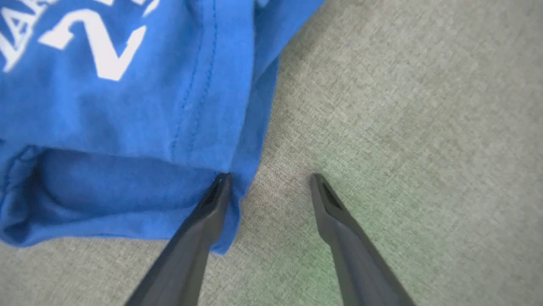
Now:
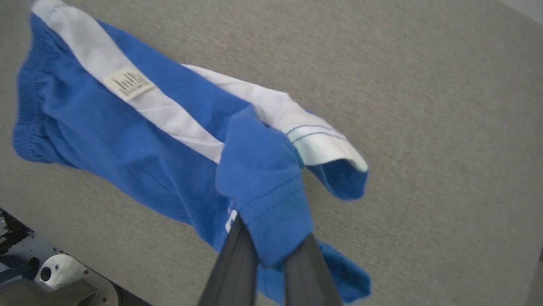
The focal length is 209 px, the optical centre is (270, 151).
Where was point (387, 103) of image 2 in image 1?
out of view
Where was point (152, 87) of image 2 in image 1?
out of view
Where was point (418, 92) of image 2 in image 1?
out of view
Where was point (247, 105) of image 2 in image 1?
out of view
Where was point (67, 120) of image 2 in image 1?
out of view
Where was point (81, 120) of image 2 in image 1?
out of view
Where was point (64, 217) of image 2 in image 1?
out of view
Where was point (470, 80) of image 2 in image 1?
out of view
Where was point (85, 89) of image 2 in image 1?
out of view
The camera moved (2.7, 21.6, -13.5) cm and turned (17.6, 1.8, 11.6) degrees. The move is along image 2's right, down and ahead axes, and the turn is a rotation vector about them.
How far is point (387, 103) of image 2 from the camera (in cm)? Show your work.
Match in image 1: out of view, so can't triangulate
Depth ≈ 20.4 cm
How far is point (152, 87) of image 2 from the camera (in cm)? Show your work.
Match in image 1: out of view, so can't triangulate
Depth ≈ 17.5 cm
